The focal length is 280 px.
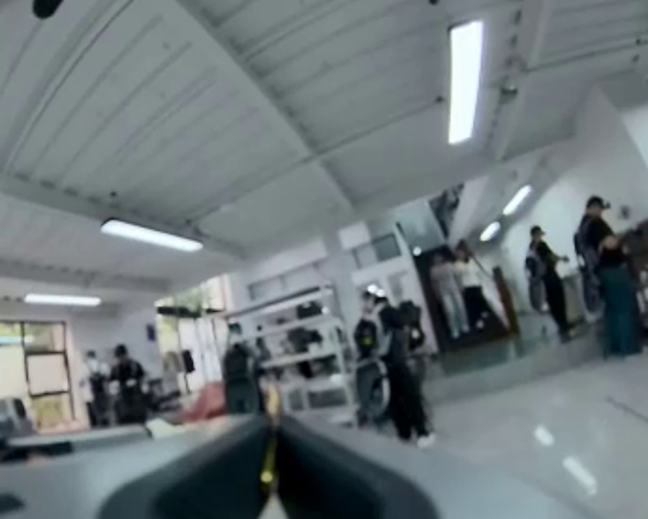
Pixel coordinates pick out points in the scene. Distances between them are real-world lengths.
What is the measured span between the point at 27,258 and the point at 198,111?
3254 mm

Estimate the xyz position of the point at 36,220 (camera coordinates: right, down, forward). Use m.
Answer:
(-2.958, -0.474, 2.023)

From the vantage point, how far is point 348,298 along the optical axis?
3940mm

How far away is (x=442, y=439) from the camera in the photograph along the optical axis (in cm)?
231.2

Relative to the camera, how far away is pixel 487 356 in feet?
12.742

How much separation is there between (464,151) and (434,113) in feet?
3.667

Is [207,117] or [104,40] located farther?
[207,117]

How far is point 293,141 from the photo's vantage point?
219.2cm

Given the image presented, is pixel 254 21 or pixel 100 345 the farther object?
pixel 100 345

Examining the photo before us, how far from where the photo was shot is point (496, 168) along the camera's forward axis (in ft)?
11.771

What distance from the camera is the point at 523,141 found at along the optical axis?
3.306 metres

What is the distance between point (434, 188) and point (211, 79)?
307.6 cm

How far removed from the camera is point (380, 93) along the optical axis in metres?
2.210

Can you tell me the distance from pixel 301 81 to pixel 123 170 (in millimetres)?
1665

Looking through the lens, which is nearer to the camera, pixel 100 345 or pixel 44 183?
pixel 44 183

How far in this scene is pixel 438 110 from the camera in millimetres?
2472

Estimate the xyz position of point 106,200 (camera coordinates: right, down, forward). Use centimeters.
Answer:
(-213.2, -63.5, 226.5)
